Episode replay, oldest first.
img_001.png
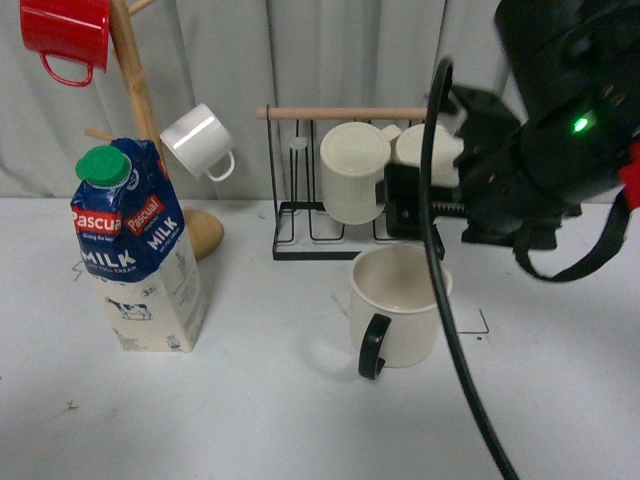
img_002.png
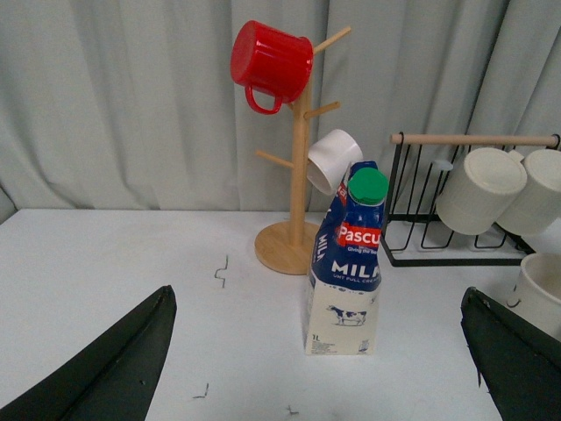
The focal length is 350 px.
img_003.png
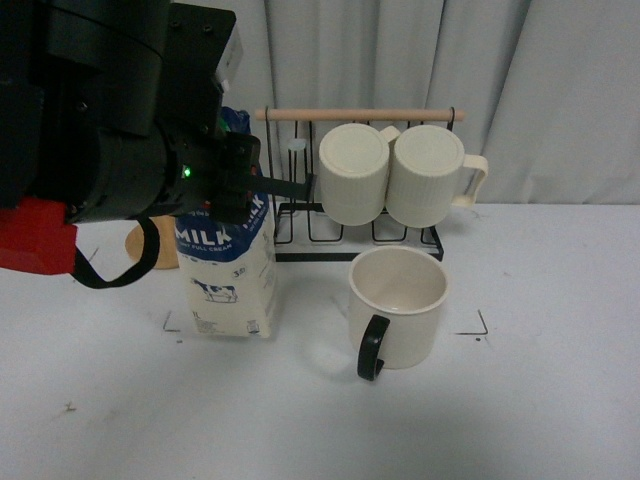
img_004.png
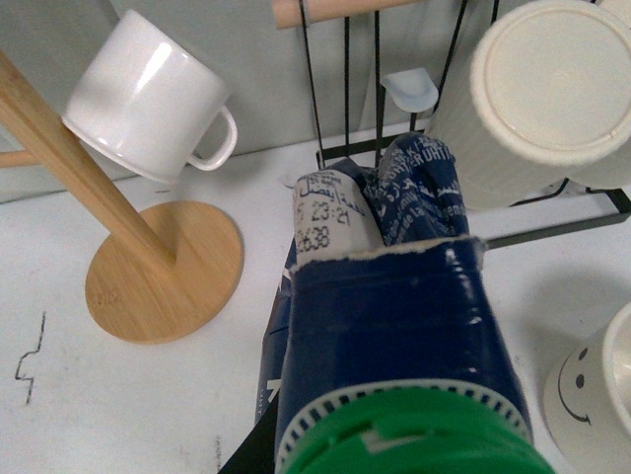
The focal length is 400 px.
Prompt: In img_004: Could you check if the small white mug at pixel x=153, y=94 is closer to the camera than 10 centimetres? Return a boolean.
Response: false

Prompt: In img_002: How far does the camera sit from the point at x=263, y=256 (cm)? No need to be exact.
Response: around 51 centimetres

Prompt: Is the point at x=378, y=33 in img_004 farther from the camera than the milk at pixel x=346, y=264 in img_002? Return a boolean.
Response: false

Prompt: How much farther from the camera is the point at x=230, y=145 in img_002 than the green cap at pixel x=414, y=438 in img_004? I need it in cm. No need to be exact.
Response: 50 centimetres

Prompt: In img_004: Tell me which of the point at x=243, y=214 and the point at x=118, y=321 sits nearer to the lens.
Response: the point at x=118, y=321

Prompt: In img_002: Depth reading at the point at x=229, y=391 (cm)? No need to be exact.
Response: around 35 centimetres

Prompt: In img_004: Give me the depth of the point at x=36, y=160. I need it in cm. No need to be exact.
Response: around 20 centimetres

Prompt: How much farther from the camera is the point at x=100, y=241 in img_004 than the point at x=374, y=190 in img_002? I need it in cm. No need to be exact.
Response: 6 centimetres

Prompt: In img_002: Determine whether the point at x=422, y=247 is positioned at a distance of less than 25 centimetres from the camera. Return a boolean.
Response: false

